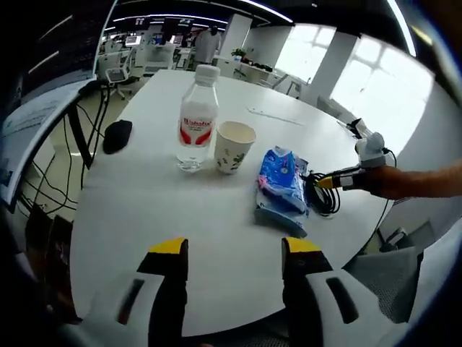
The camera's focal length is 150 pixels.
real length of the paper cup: 0.10 metres.
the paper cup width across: 0.06 metres.
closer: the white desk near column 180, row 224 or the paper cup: The white desk.
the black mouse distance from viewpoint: 0.24 metres.
